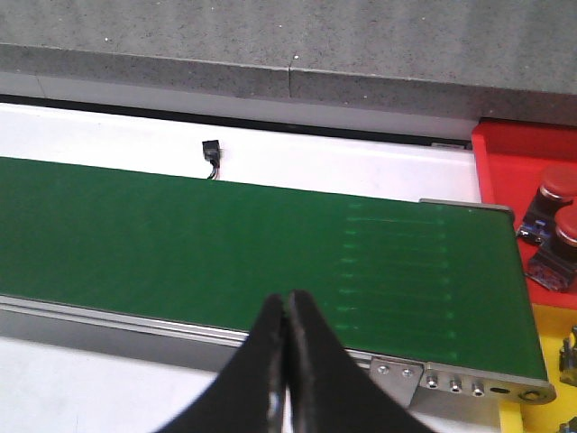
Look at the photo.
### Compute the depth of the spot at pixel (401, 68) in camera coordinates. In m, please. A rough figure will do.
0.50 meters.

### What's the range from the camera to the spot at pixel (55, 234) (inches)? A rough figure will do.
15 inches.

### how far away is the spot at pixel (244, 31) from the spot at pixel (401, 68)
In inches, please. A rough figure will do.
8 inches.

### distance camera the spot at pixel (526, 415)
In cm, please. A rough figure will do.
33 centimeters.

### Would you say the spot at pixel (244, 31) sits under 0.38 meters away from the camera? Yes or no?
No.

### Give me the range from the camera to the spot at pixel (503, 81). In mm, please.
476 millimeters.

